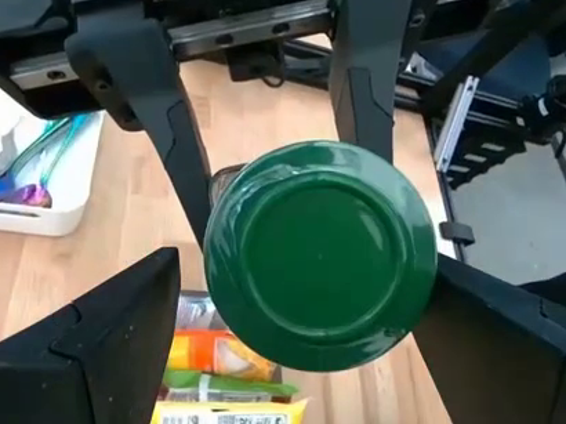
What does the green lid measure across? Answer: Probably around 0.044 meters.
Depth of the green lid from the viewer? Answer: 0.084 meters.
